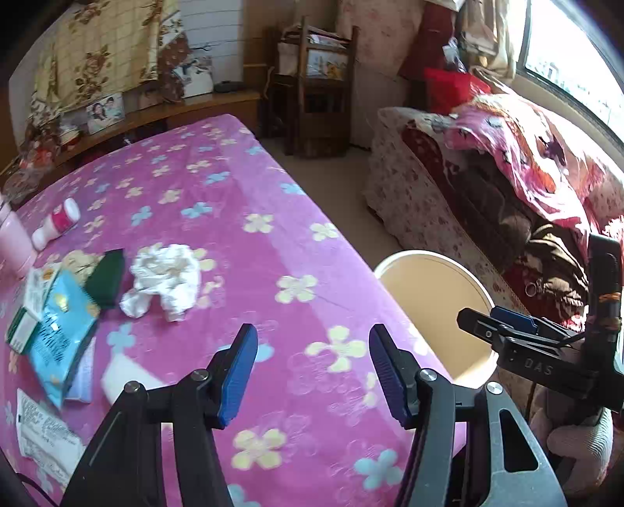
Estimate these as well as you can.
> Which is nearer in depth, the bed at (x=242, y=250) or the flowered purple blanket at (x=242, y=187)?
bed
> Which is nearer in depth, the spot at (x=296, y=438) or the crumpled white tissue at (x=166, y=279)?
spot at (x=296, y=438)
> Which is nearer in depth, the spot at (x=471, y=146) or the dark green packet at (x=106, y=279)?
dark green packet at (x=106, y=279)
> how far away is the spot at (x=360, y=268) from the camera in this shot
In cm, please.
26.1
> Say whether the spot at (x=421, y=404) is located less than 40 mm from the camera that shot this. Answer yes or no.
no
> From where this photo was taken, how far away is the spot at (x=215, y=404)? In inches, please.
2.6
